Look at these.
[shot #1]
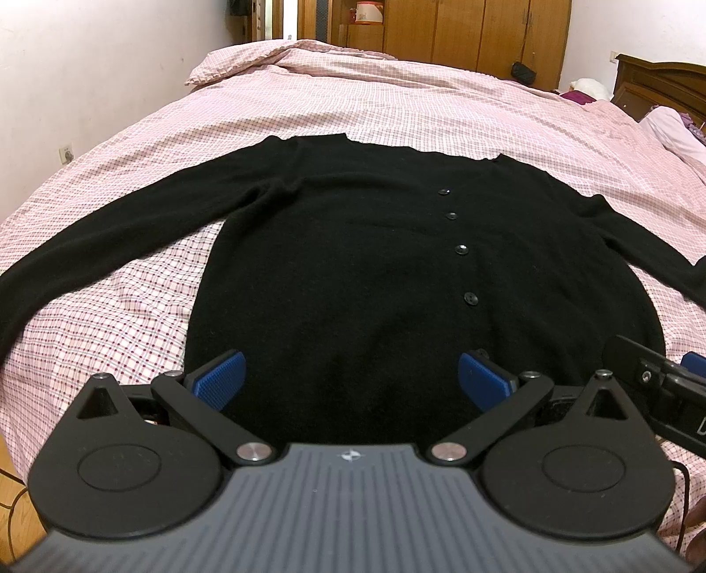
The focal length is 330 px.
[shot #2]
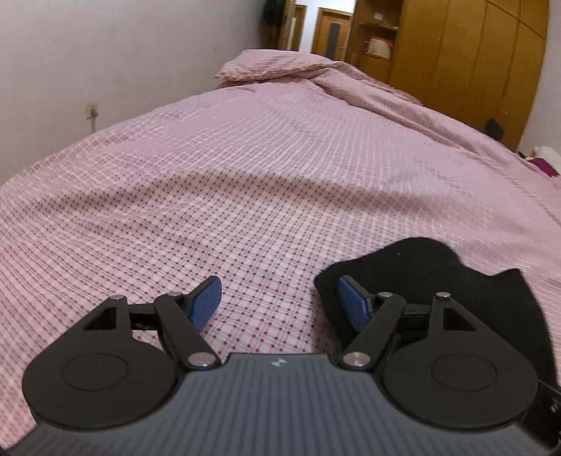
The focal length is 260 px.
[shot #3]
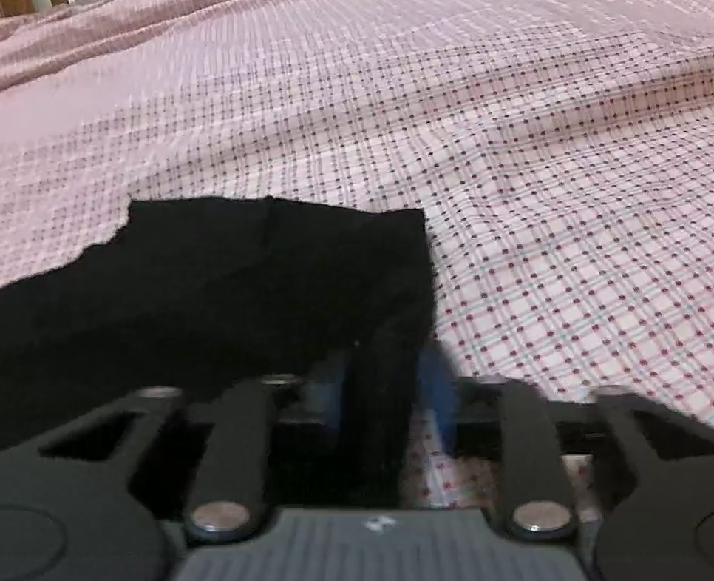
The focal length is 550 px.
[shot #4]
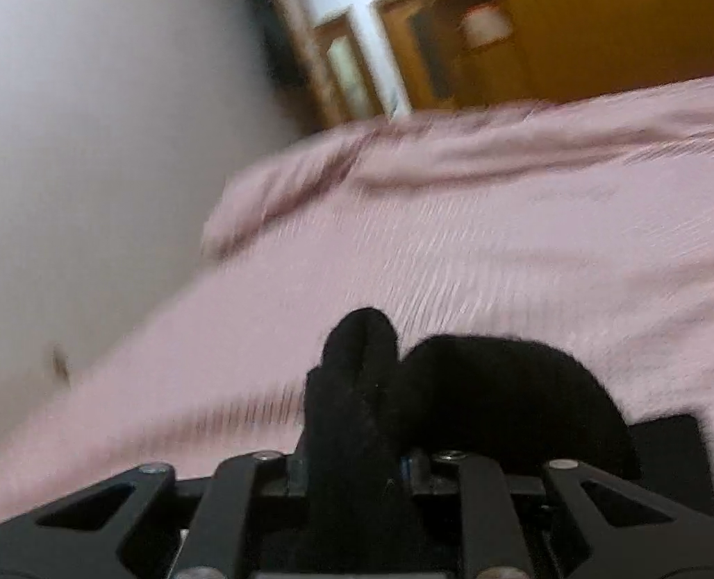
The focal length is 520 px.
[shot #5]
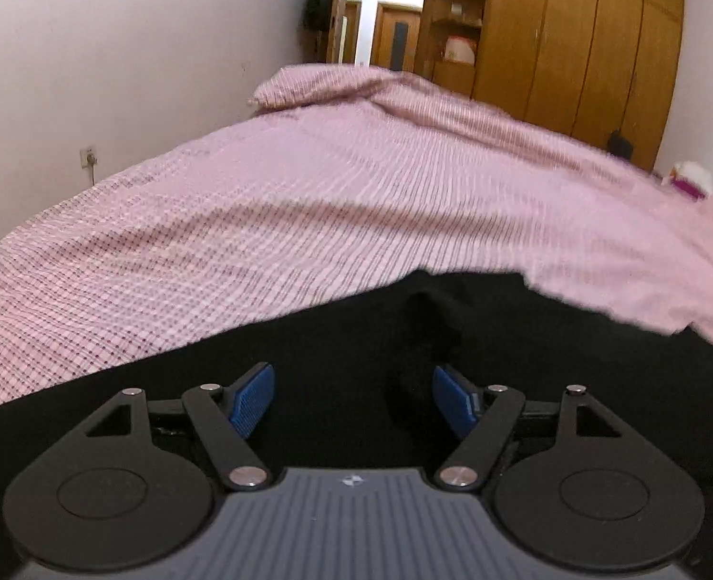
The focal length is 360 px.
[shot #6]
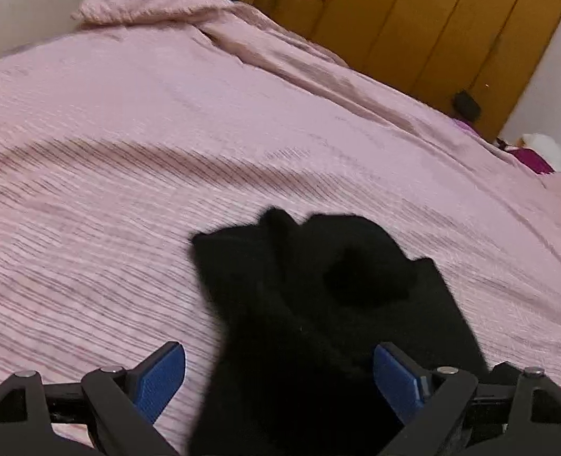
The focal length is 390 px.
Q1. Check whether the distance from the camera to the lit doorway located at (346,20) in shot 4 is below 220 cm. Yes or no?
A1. no

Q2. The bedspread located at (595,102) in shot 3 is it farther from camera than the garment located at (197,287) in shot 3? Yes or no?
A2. yes

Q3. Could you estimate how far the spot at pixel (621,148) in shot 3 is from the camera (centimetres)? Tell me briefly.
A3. About 22.2 cm from the camera.

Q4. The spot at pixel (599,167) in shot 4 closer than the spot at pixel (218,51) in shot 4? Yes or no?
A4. yes

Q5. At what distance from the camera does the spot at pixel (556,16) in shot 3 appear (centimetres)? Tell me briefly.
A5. About 35.2 cm from the camera.

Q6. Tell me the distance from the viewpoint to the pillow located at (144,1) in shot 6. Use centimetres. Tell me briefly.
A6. 83.5 cm.

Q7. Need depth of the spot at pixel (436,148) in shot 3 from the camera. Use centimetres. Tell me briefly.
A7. Estimated at 24.3 cm.

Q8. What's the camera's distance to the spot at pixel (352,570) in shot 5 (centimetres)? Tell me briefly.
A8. Approximately 4.0 cm.

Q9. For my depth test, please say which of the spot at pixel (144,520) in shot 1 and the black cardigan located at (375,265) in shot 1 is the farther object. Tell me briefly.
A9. The black cardigan located at (375,265) in shot 1 lies farther out.

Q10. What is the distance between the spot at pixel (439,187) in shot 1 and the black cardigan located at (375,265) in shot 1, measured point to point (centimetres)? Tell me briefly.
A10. Approximately 17.1 cm.

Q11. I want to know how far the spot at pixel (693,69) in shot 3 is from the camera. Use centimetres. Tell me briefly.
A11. 23.6 cm, roughly.

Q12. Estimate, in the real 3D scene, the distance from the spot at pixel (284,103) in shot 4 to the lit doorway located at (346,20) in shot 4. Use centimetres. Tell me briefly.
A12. Close to 95.0 cm.

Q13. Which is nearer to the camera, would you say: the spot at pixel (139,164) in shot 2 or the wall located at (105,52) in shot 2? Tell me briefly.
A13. Looks like the spot at pixel (139,164) in shot 2.

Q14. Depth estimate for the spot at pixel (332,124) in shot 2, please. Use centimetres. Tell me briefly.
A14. That's 52.5 cm.

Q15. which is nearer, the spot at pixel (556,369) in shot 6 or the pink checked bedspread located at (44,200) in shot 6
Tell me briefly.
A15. That would be the pink checked bedspread located at (44,200) in shot 6.

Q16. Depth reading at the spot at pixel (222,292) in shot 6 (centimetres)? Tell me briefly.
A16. Around 27.4 cm.

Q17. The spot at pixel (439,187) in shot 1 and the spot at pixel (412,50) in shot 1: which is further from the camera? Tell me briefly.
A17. The farther one is the spot at pixel (412,50) in shot 1.

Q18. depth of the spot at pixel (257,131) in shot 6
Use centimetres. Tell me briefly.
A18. It's 55.1 cm away.

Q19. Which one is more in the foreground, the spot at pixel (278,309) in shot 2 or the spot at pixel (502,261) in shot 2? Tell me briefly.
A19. The spot at pixel (278,309) in shot 2 is closer.

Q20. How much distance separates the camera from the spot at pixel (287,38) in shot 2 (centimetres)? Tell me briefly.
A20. I'd say 220.8 cm.

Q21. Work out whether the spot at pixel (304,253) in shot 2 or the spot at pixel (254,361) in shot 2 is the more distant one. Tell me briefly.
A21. That would be the spot at pixel (304,253) in shot 2.

